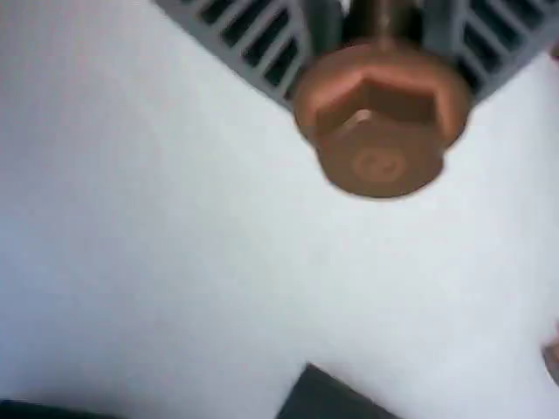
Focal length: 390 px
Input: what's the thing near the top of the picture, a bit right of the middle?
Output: a copper-brown flanged hex bolt
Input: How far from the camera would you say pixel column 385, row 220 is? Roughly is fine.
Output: In camera coordinates, pixel column 385, row 220 has a depth of 25 cm.
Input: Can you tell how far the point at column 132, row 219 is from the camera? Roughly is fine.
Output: The photo places the point at column 132, row 219 at a depth of 25 cm.
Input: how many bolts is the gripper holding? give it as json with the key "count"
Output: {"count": 1}
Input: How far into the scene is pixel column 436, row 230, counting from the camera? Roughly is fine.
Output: Looking through the camera, pixel column 436, row 230 is about 25 cm away.
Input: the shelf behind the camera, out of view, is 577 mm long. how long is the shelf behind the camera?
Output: the shelf behind the camera is 577 mm long.
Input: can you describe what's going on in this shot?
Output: a gripper with grey ribbed fingers is holding a copper-brown bolt over a plain white surface. there's a dark object poking in at the bottom edge, another dark bit in the bottom left corner, and part of something brownish at the right edge. the picture is a little blurry.
